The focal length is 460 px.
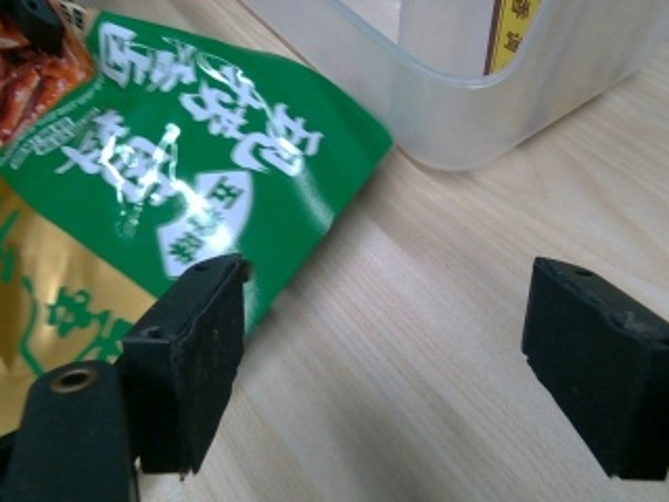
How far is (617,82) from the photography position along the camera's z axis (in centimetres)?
19.5

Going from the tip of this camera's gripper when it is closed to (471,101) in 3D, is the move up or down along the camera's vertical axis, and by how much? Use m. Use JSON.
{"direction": "up", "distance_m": 0.052}

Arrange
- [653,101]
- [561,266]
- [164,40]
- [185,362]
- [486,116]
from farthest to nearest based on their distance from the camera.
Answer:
[653,101] > [164,40] > [486,116] > [561,266] > [185,362]

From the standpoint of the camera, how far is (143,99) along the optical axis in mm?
168

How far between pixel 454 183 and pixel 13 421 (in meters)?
0.17

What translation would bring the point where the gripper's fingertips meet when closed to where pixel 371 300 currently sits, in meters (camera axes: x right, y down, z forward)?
(0.002, 0.010, 0.039)

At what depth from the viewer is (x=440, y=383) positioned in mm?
136

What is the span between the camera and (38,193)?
16.0 cm

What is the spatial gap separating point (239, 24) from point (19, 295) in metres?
0.17

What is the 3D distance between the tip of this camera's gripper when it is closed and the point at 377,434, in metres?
0.05

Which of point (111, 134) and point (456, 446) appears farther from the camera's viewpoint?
point (111, 134)

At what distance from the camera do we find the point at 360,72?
0.17m

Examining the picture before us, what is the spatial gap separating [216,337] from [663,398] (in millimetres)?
70

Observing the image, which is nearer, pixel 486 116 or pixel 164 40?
pixel 486 116

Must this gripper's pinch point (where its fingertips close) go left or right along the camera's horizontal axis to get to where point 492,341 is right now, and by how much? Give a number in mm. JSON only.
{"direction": "right", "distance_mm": 39}

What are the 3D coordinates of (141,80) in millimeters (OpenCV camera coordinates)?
(-73, -64, 171)

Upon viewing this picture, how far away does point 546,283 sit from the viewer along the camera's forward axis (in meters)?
0.09

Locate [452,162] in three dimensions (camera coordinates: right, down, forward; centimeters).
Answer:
(4.3, -3.2, 16.5)

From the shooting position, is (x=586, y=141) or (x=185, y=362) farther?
(x=586, y=141)

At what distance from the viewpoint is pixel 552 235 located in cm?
16.1

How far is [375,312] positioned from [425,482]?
5.1cm

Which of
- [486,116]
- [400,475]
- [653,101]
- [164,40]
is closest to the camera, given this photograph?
[400,475]

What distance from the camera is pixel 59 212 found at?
6.17 inches

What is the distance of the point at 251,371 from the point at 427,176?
3.86 inches

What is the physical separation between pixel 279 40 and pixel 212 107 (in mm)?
88

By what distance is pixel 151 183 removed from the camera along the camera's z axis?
155 mm

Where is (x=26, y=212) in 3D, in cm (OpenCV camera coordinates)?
(-10.7, -1.3, 15.8)
